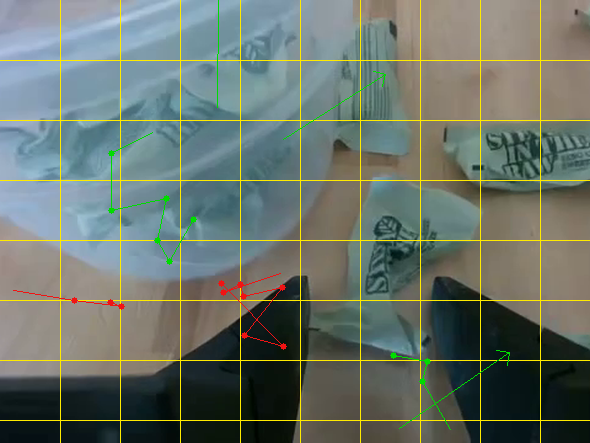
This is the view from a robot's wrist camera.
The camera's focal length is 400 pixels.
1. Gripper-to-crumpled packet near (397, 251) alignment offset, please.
0.3 inches right / 0.4 inches up
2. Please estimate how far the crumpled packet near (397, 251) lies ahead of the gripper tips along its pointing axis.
0.2 inches
